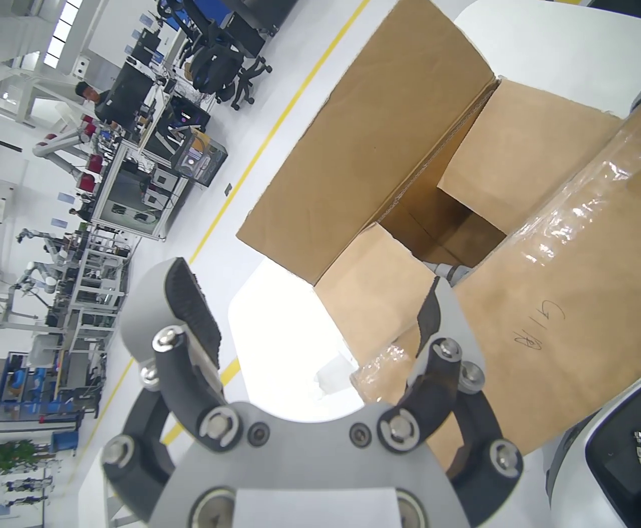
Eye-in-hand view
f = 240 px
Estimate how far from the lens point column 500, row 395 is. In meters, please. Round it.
0.16m
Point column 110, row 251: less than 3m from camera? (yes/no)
No
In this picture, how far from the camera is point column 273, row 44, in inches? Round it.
103in
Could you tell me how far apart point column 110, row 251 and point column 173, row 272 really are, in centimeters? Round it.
551cm
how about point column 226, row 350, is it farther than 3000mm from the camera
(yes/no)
No
